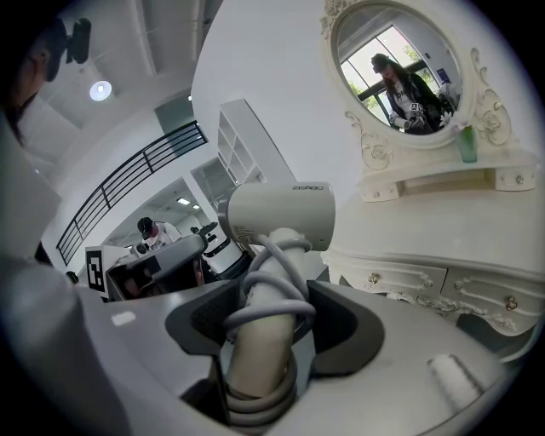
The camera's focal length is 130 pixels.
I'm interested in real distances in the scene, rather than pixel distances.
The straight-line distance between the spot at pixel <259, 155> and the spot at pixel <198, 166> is 241.3 centimetres.
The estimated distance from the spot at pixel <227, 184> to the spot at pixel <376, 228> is 441.7 centimetres.
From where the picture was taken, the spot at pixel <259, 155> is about 99.6 centimetres away.
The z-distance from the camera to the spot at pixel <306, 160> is 88.5 centimetres.
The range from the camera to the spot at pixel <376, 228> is 35.4 centimetres.
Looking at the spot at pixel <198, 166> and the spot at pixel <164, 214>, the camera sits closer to the spot at pixel <198, 166>.
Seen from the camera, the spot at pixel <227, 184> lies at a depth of 418.9 centimetres.
